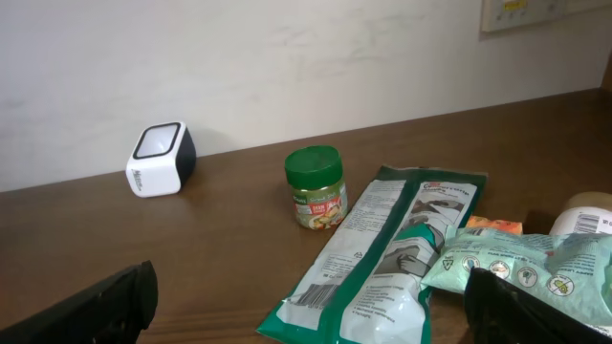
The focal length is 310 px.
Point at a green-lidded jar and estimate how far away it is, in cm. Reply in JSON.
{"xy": [313, 163], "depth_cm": 34.7}
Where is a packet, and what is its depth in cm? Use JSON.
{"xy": [358, 300], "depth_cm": 24.3}
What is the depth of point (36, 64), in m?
0.555
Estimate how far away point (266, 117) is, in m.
0.612
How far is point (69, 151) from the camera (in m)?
0.636
